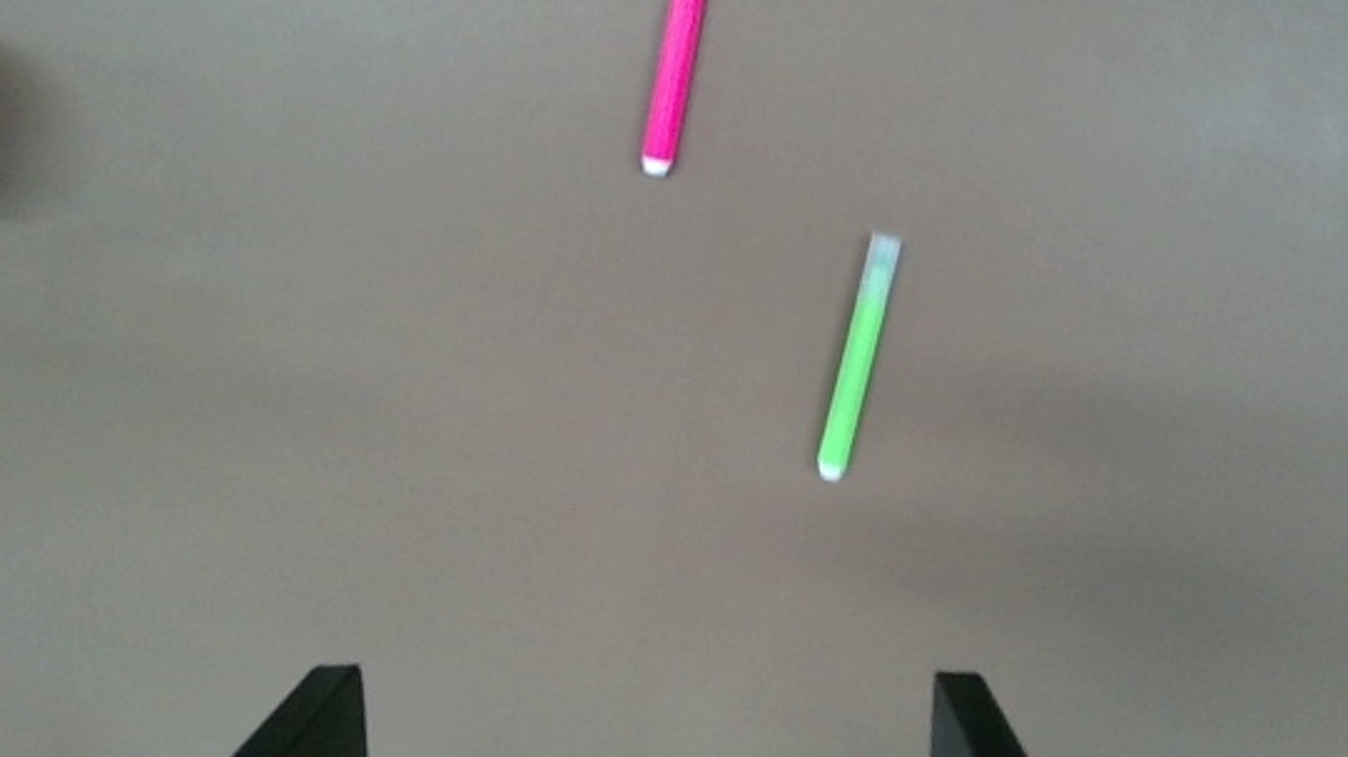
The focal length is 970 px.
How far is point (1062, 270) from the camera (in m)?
0.500
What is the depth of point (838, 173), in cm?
49.3
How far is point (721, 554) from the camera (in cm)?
54.3
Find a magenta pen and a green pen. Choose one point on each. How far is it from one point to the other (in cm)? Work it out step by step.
Magenta pen: at (681, 36), depth ≈ 47.6 cm
Green pen: at (855, 359), depth ≈ 50.4 cm
Offset in the image plane ≈ 18.4 cm
Depth offset = 50.4 - 47.6 = 2.8 cm
Total distance = √(offset in the image plane² + depth offset²) = √(18.4² + 2.8²) = 18.6 cm
